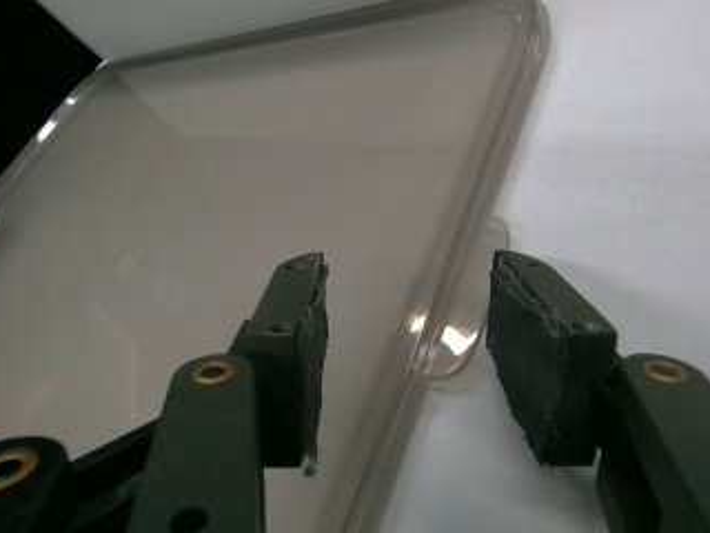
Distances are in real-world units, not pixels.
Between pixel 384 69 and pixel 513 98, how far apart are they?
0.058 meters

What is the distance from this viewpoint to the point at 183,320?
16.5 centimetres

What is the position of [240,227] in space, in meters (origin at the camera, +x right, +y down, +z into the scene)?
(-0.041, -0.014, 0.174)

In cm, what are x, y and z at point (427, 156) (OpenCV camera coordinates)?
(2.2, -3.3, 14.6)

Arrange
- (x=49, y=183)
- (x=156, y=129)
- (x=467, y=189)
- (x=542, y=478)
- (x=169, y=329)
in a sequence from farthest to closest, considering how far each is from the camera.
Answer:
(x=49, y=183) > (x=156, y=129) > (x=169, y=329) > (x=467, y=189) > (x=542, y=478)

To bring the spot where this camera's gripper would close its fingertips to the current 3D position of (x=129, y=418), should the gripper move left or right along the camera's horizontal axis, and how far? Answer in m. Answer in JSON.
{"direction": "left", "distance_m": 0.081}

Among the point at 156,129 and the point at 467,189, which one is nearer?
the point at 467,189

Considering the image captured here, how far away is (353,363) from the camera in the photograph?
0.119 meters

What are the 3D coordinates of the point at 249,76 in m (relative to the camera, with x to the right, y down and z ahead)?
(-0.050, -0.090, 0.230)

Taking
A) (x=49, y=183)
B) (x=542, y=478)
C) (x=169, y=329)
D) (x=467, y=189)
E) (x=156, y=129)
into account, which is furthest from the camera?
(x=49, y=183)

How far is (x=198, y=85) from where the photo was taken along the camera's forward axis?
0.832 ft

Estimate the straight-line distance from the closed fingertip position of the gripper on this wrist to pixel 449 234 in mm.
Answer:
25

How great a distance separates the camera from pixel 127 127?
270mm

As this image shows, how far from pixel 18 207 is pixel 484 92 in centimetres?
27.3

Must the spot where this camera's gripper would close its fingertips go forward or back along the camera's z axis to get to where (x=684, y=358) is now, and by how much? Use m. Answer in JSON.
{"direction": "back", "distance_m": 0.024}

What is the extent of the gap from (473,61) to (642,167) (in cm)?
6.9

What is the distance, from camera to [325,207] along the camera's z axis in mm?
156

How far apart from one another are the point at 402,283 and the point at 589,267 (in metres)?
0.045

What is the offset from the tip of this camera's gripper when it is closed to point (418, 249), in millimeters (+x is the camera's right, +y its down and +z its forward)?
(5, -11, 17)

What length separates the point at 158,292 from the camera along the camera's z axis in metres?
0.179

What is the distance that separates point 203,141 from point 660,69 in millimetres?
178

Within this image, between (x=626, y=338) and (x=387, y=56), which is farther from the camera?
(x=387, y=56)

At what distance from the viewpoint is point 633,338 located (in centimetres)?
9.4

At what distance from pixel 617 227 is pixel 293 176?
10.8 centimetres

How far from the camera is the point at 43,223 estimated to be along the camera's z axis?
0.258 m

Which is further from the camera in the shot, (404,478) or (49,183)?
(49,183)

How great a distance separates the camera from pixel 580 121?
12.8cm
